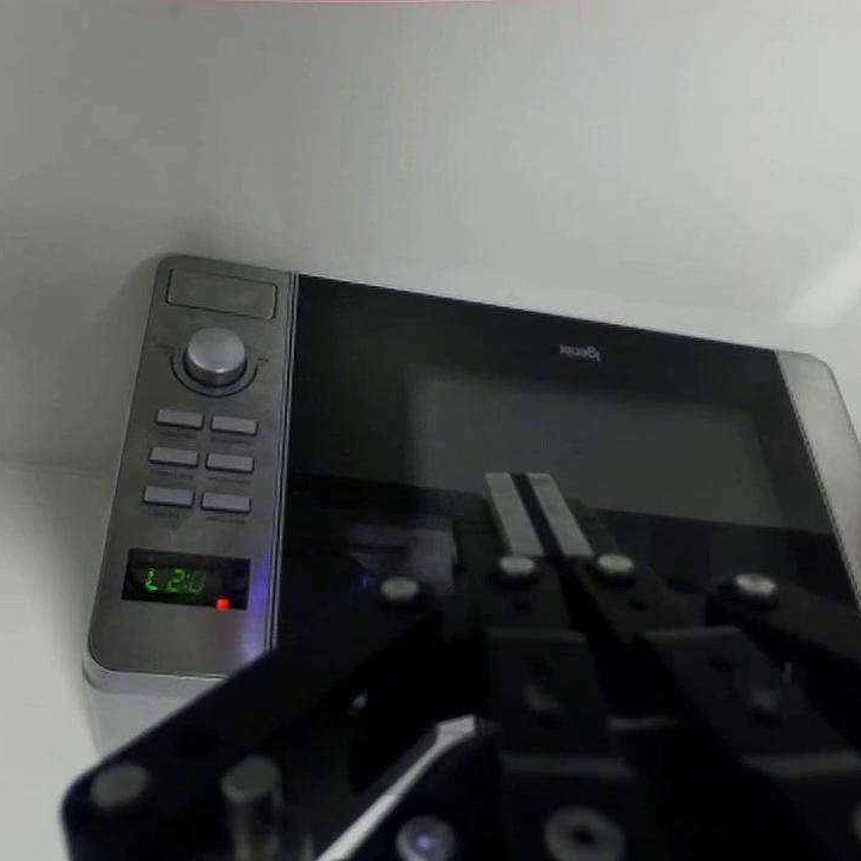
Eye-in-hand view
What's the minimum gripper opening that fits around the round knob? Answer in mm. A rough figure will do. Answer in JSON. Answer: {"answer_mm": 31}
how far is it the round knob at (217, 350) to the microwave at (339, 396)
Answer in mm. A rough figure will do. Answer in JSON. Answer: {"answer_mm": 68}
